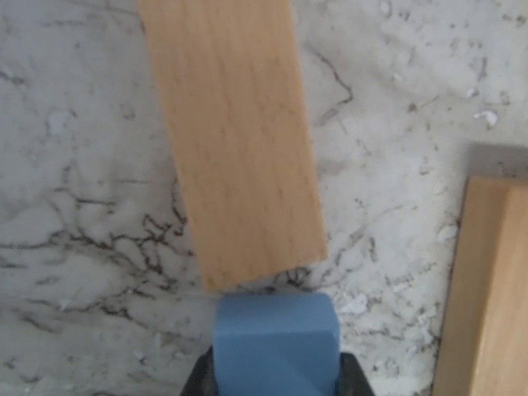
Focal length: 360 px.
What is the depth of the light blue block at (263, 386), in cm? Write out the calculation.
True span ≈ 2.7 cm
Edge pixels: (217, 386), (335, 386)
Span in pixels = 335 − 217 = 118 px
Distance = focal length × true span / span in pixels = 360 × 2.7 / 118 = 8.2 cm
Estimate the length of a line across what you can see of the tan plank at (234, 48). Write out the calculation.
True span ≈ 2.9 cm
Edge pixels: (153, 67), (293, 36)
Span in pixels = √((293 − 153)² + (67 − 36)²) = 143 px
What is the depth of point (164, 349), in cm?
9.4
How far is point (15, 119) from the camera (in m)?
0.078
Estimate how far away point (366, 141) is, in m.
0.096
